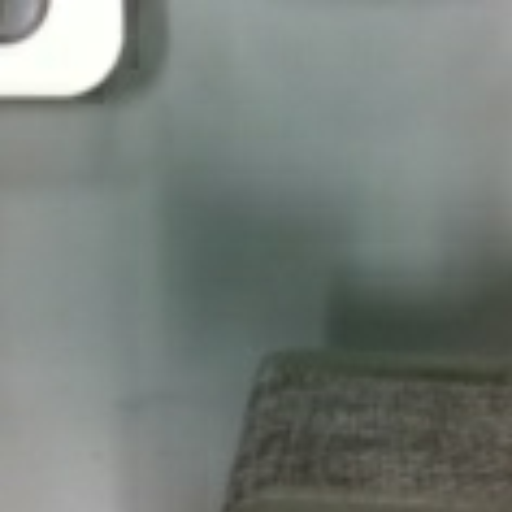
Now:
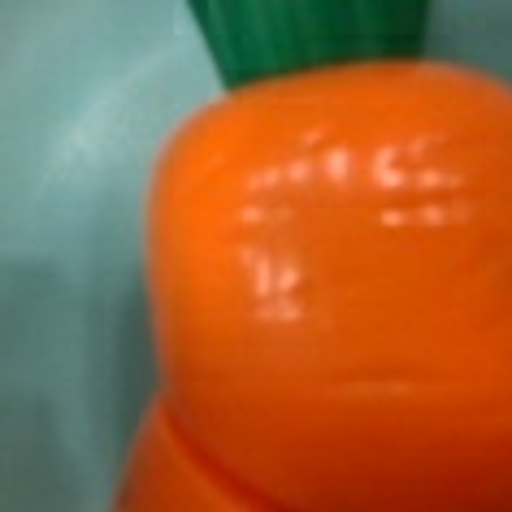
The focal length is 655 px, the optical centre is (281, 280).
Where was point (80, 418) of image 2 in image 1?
out of view
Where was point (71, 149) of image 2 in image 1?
out of view
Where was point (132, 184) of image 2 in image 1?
out of view
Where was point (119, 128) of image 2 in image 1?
out of view
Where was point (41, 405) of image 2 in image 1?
out of view
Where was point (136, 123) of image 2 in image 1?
out of view
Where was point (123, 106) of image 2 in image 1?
out of view
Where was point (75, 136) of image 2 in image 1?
out of view
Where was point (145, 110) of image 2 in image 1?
out of view
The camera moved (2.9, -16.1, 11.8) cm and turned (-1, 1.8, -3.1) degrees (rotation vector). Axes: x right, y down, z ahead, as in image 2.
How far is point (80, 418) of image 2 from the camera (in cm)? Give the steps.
Match in image 1: out of view, so can't triangulate
Estimated depth ≈ 8.0 cm
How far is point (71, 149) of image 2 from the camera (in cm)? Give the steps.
Match in image 1: out of view, so can't triangulate
Estimated depth ≈ 7.9 cm
